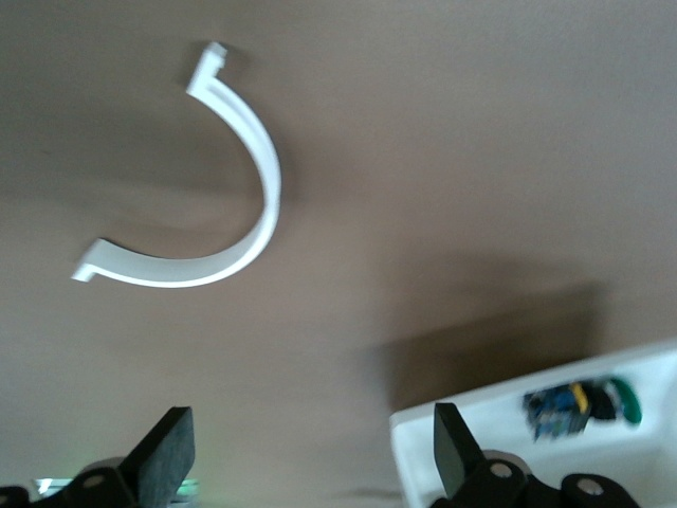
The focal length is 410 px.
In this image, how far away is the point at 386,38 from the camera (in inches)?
9.02

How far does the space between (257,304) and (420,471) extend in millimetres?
271

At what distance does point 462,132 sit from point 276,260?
16.5cm

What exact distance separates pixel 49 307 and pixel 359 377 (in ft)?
0.95

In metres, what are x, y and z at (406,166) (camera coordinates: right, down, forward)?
(0.044, -0.063, 0.281)

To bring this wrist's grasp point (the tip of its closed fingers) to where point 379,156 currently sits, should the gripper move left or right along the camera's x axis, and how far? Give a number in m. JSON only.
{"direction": "right", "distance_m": 0.035}

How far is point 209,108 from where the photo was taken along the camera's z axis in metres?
0.24

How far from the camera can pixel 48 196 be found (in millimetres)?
272

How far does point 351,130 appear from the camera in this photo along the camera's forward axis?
0.26 meters

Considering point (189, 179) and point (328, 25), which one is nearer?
point (328, 25)

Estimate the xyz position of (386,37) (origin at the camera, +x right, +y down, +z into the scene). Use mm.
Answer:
(25, -124, 229)

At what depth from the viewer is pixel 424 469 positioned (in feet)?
1.48

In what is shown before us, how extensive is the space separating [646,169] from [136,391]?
1.614ft

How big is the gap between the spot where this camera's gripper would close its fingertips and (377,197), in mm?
171

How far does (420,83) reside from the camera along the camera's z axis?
0.806 feet

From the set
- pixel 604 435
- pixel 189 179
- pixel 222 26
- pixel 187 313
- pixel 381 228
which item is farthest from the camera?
pixel 604 435

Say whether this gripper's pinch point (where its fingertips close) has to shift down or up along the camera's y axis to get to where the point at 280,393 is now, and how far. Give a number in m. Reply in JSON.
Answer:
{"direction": "down", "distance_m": 0.082}

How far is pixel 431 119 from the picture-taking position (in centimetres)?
26.1

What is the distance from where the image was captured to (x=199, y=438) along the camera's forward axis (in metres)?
0.49

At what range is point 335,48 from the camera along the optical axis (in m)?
0.23

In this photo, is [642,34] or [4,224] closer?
[642,34]

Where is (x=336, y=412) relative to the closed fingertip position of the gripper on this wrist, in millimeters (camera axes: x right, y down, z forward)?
(5, 115, 308)

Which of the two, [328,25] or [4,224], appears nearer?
[328,25]

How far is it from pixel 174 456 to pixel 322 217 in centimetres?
19.7

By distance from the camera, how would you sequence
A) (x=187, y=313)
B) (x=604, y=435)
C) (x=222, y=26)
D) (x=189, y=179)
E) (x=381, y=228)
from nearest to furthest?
(x=222, y=26) → (x=189, y=179) → (x=381, y=228) → (x=187, y=313) → (x=604, y=435)

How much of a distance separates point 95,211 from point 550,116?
31.3 centimetres

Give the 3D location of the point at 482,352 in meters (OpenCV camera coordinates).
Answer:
(0.145, 0.097, 0.421)
